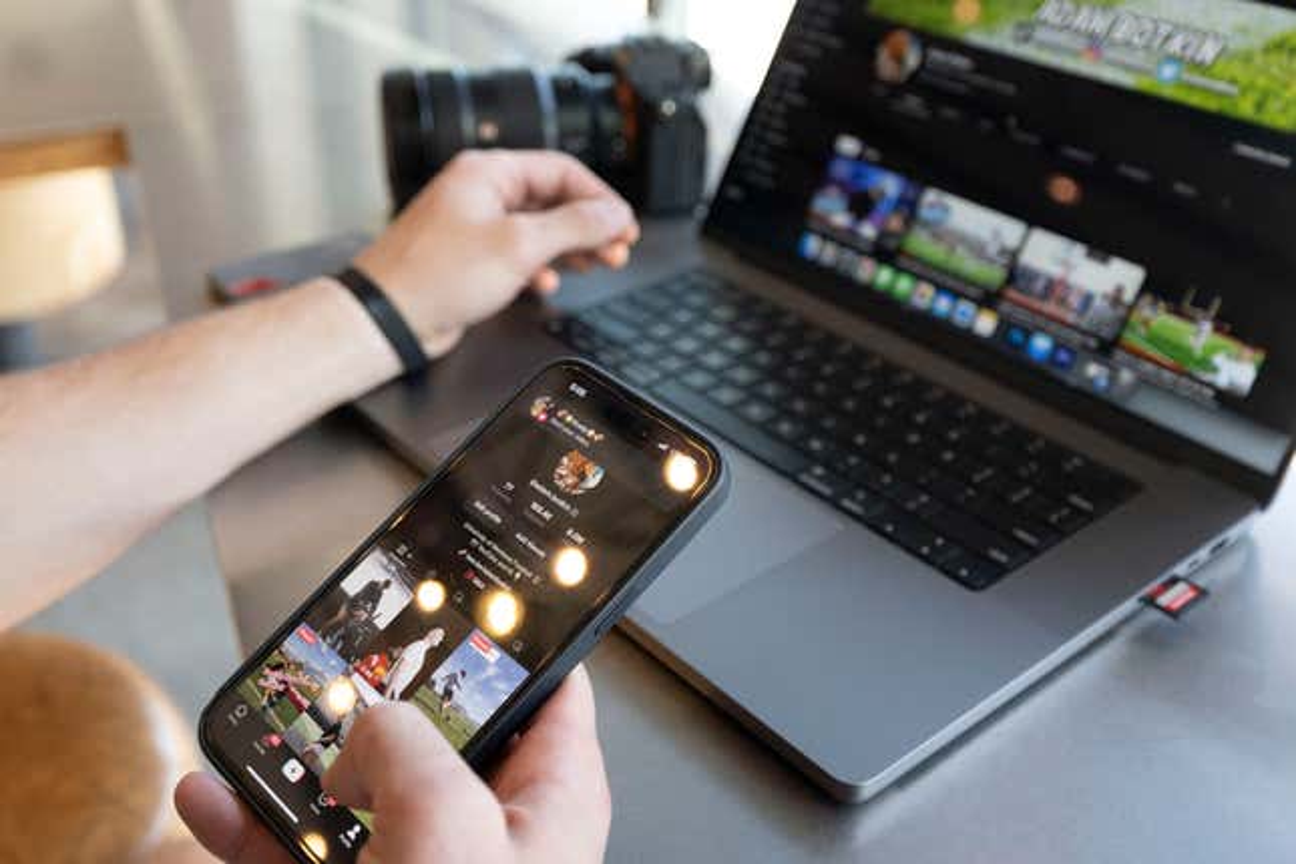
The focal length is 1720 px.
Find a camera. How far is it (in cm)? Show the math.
Pixel: (567, 117)
Endpoints: (382, 117), (700, 117)
Apparent size = 700 - 382 = 318 px
Actual size: about 17.0 cm
Distance = focal length * actual size / apparent size = 1720 * 17.0 / 318 = 91.9 cm
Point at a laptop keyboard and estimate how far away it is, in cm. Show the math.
Pixel: (852, 424)
Endpoints: (555, 320), (1077, 529)
Apparent size = sqrt((1077 - 555)^2 + (529 - 320)^2) = 562 px
Actual size: about 24.6 cm
Distance = focal length * actual size / apparent size = 1720 * 24.6 / 562 = 75.3 cm
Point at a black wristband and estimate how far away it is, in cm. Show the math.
Pixel: (386, 318)
Endpoints: (348, 268), (424, 368)
Apparent size = sqrt((424 - 348)^2 + (368 - 268)^2) = 126 px
Actual size: about 5.7 cm
Distance = focal length * actual size / apparent size = 1720 * 5.7 / 126 = 77.8 cm
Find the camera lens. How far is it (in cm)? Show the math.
Pixel: (497, 119)
Endpoints: (384, 125), (619, 109)
Apparent size = sqrt((619 - 384)^2 + (125 - 109)^2) = 236 px
Actual size: about 12.4 cm
Distance = focal length * actual size / apparent size = 1720 * 12.4 / 236 = 90.4 cm
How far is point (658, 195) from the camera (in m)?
0.938
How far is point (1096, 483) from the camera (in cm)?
72.8
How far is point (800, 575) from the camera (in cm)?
67.4
